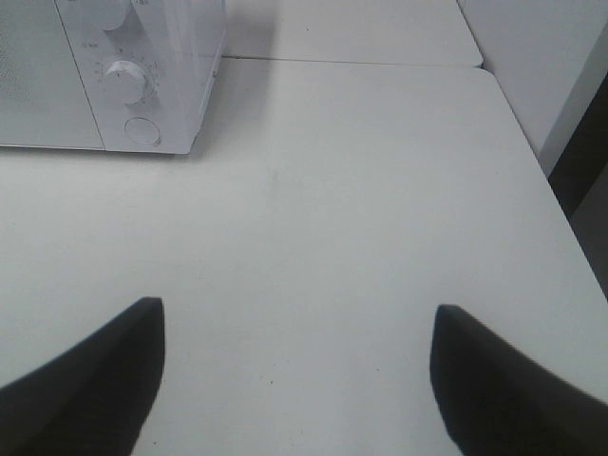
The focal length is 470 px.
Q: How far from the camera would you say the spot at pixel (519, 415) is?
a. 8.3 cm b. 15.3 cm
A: a
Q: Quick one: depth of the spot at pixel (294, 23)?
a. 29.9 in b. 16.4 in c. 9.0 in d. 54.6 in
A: a
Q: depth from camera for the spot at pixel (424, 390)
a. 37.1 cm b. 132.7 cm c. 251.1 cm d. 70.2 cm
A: a
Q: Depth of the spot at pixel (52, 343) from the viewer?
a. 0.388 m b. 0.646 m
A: a
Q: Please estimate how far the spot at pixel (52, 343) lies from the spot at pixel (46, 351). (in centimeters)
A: 0.8 cm
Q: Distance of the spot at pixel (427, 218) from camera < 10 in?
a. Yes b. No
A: b
